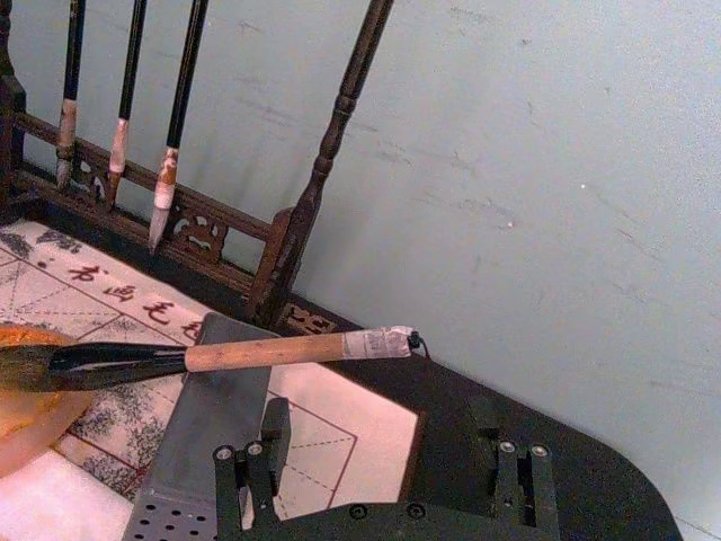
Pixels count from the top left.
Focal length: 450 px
So how far away from us is the spot at x=300, y=32 in this picture (inches)? Reply in plain English.
14.8in.
Which is closest to the camera between the spot at x=406, y=334 and the spot at x=456, y=366? Reply in plain English.
The spot at x=406, y=334 is in front.
Camera distance of the spot at x=130, y=85 (inches)? Reply in plain English.
That's 11.5in.
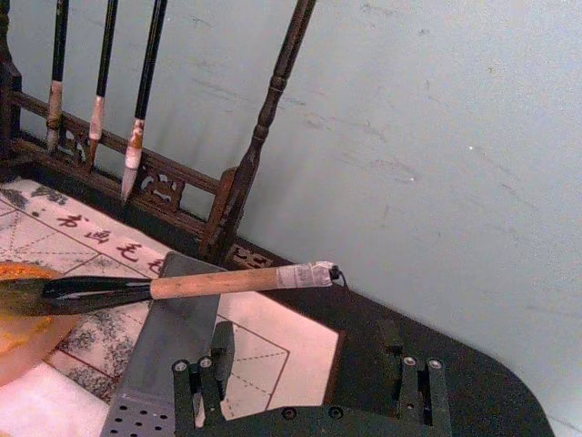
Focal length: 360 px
So how far away from us is the spot at x=25, y=222 in this picture (inches)? Reply in plain English.
13.5in.
Which is closest to the camera between the spot at x=91, y=106 and the spot at x=401, y=63? Reply in plain English.
The spot at x=401, y=63 is in front.
Camera distance of the spot at x=336, y=112 (inches)? Reply in plain English.
That's 15.0in.
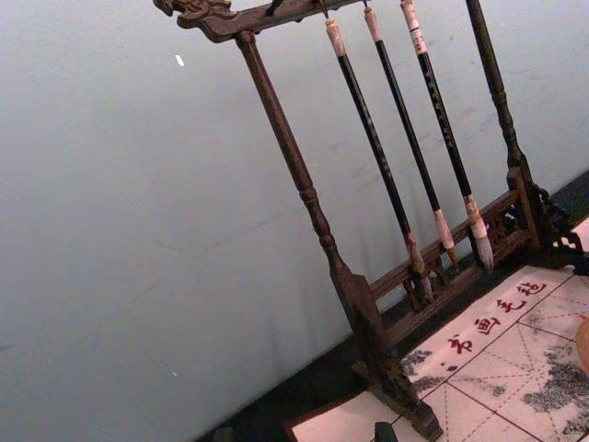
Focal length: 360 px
So how far away from us is the spot at x=131, y=339 in this picture (inches)? Reply in plain English.
14.6in.
Which is closest to the camera between the spot at x=479, y=351 and the spot at x=89, y=319? Reply in plain English.
The spot at x=479, y=351 is in front.
Camera distance of the spot at x=528, y=129 (inches)? Reply in plain English.
That's 19.9in.
